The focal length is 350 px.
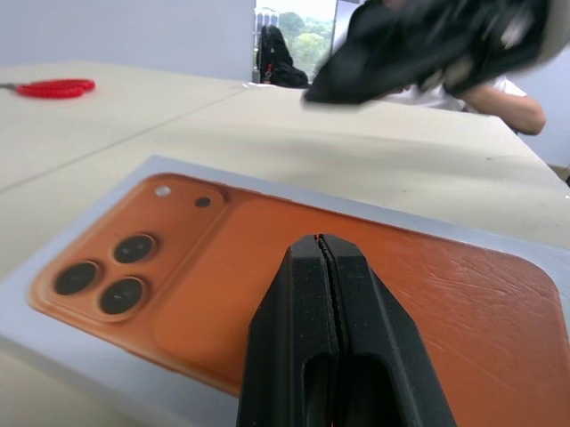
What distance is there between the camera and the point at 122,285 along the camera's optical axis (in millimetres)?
114

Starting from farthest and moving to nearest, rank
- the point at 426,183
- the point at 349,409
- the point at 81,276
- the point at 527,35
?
the point at 426,183 > the point at 527,35 > the point at 81,276 > the point at 349,409

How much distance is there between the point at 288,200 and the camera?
0.491ft

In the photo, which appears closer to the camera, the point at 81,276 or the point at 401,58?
the point at 81,276

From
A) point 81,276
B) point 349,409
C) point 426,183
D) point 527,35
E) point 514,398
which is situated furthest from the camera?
point 426,183

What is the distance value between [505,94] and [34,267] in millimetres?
962

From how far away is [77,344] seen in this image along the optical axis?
9.6cm

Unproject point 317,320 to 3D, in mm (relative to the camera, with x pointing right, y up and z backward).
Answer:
(6, -18, -61)

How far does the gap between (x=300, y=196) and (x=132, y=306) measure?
7.9 centimetres

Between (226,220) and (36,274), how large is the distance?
6.7 centimetres

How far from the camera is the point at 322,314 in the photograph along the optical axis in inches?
2.44

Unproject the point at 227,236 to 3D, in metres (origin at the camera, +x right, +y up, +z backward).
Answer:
(-0.021, -0.008, -0.132)

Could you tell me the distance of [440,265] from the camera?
11.9 cm

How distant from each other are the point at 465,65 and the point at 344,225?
103mm

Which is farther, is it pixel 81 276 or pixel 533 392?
pixel 81 276

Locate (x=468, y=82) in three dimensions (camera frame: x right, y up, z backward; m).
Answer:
(0.092, 0.067, -0.174)

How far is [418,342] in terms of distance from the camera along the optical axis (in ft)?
0.203

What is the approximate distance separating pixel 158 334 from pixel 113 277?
0.098ft

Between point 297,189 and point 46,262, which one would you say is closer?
point 46,262

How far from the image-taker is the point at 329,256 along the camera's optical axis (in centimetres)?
7.9

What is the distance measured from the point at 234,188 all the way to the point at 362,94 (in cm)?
7.4

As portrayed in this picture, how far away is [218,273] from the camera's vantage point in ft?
0.388

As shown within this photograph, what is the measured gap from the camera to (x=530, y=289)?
0.113 m
